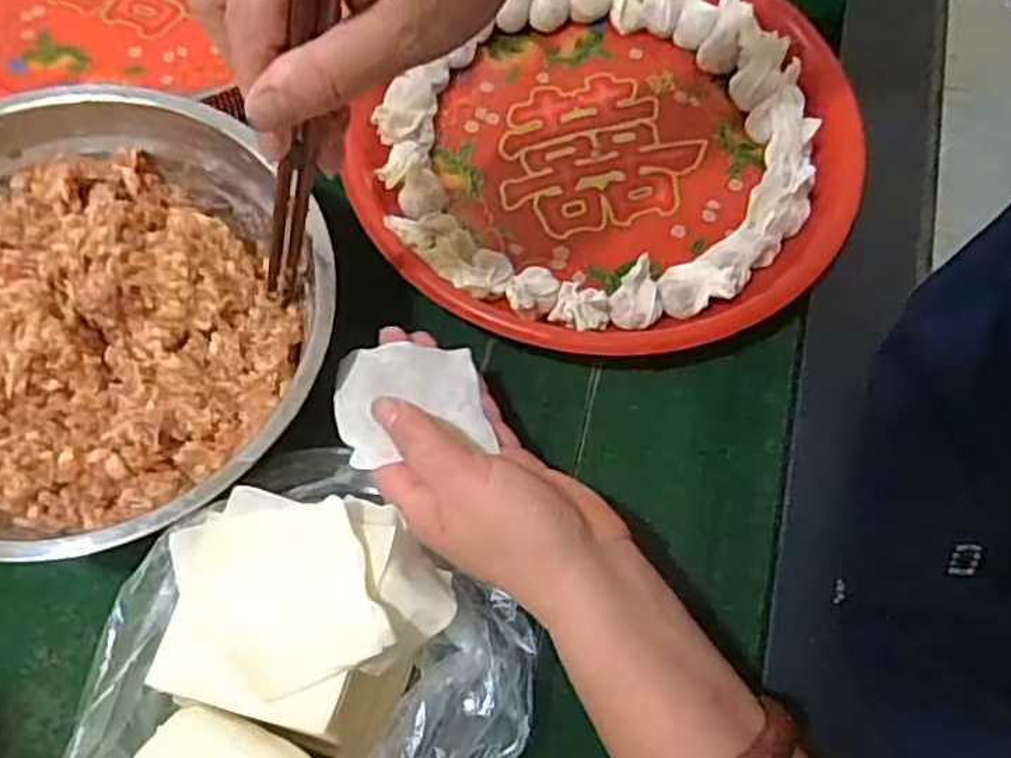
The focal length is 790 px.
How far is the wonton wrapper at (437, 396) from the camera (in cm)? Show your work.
Opposite edges: (333, 408), (485, 409)
Actual size ≈ 7.0 cm
Apparent size = √((485 − 333)² + (409 − 408)²) = 152 px
Distance = focal length × actual size ÷ apparent size = 790 × 7.0 ÷ 152 = 36.4 cm
